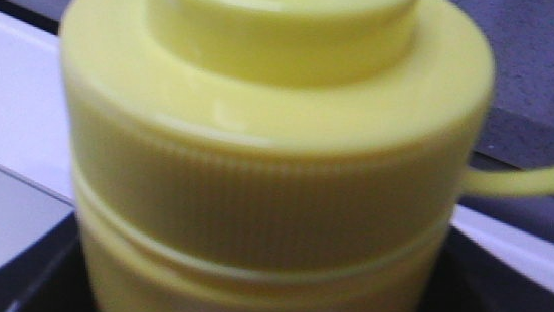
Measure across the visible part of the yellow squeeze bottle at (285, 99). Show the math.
Physical size ~ 5.1 cm
Endpoints: (68, 99), (488, 99)
Size in pixels = 488 - 68 = 420 px
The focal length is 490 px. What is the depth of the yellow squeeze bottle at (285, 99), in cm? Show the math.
Depth = focal length * physical size / size in pixels = 490 * 5.1 / 420 = 6.0 cm
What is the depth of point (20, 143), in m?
0.365
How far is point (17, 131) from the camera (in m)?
0.373
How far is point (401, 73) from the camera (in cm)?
6.1
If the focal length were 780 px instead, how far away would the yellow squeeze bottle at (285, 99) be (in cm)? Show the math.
Depth = focal length * physical size / size in pixels = 780 * 5.1 / 420 = 9.5 cm
